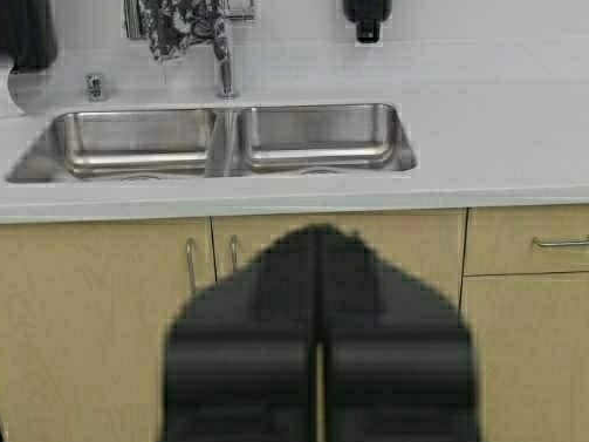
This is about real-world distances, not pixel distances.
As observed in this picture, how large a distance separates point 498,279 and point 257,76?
719 millimetres

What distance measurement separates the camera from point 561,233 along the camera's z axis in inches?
51.21

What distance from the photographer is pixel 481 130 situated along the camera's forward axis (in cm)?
147.4

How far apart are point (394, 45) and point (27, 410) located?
3.465 feet

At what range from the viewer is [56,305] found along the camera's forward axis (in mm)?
1369

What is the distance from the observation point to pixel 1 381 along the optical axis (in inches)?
57.20

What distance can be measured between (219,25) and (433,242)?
64.0 centimetres

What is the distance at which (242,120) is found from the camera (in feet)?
5.40

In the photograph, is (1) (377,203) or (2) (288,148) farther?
(2) (288,148)

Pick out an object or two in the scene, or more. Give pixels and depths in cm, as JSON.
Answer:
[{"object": "cloth", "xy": [184, 7], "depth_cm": 153.3}, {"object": "tall tap", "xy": [224, 43], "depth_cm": 159.4}, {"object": "double steel sink", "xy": [227, 138], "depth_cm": 151.9}]

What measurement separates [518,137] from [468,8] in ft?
1.26

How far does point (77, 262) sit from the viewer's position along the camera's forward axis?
52.21 inches

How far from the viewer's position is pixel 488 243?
130.9cm

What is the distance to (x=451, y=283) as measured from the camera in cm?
134.6

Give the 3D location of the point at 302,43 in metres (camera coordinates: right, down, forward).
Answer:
(0.018, -0.386, 1.698)

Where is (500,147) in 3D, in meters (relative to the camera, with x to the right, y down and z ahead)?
(0.374, -0.134, 1.400)
